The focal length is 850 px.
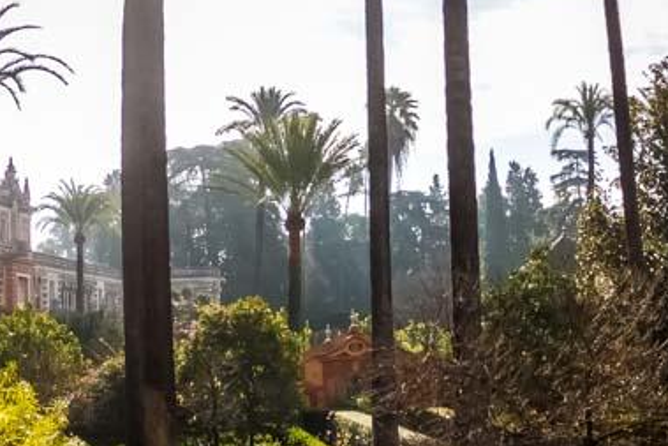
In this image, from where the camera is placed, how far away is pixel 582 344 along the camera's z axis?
481 inches

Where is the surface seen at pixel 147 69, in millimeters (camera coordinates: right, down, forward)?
(-2306, -1877, 10555)

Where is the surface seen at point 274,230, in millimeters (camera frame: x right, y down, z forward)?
(-5094, 638, 71878)

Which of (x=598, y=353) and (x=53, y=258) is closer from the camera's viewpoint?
(x=598, y=353)

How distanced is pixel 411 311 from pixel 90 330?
82.3 feet

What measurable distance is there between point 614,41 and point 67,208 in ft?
122

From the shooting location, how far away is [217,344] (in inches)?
869

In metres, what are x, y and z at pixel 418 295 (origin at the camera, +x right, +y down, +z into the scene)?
(1.66, 1.44, 16.92)

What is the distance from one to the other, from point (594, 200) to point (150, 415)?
64.7 ft

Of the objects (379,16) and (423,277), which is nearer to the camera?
(423,277)

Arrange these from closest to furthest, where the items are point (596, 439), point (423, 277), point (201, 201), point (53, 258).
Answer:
1. point (596, 439)
2. point (423, 277)
3. point (53, 258)
4. point (201, 201)

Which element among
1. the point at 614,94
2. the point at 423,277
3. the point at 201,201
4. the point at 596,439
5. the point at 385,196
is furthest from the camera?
the point at 201,201

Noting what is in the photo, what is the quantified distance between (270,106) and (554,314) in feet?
98.4

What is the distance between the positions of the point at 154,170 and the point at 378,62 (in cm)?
1050

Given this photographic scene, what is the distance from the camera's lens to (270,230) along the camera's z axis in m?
71.5

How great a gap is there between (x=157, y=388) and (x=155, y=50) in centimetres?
417

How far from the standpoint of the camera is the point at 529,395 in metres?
12.0

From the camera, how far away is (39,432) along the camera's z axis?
5.13 meters

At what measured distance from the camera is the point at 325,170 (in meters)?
33.3

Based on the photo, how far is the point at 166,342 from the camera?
9.81m

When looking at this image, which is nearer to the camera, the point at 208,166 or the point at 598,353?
the point at 598,353

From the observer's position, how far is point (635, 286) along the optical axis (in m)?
13.8

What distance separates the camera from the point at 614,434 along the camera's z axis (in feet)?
38.6
